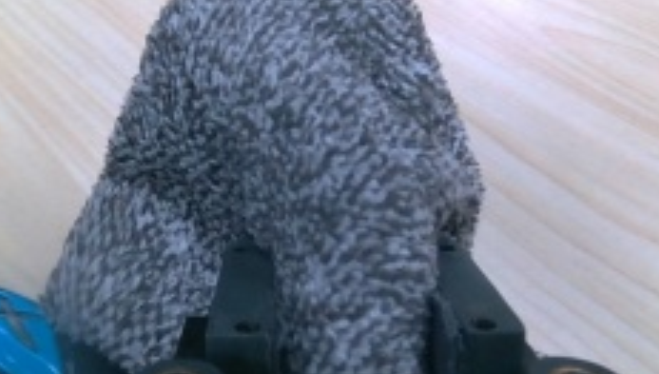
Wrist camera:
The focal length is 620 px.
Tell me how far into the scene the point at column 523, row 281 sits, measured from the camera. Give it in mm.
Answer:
Depth: 181 millimeters.
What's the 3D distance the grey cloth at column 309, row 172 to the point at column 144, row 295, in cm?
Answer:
The distance is about 3.4 centimeters.
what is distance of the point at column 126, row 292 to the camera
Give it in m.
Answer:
Depth: 0.097 meters.
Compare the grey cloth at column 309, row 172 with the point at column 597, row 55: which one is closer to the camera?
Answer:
The grey cloth at column 309, row 172, it seems.
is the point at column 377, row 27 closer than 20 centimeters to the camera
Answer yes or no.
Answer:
yes
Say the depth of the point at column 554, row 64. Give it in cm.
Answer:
It's roughly 22.5 centimeters from the lens.
